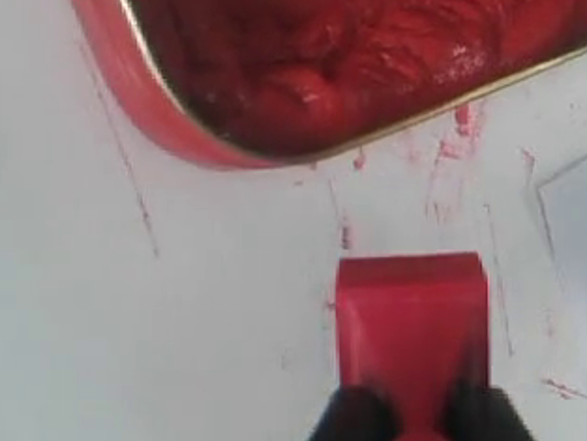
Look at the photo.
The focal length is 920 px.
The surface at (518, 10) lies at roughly 0.206 m from the camera.
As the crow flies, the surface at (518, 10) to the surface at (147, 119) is 0.095 m.
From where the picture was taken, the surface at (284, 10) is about 0.181 m away.
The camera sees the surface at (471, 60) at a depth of 0.192 m.
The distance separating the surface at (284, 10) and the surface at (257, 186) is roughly 0.035 m.
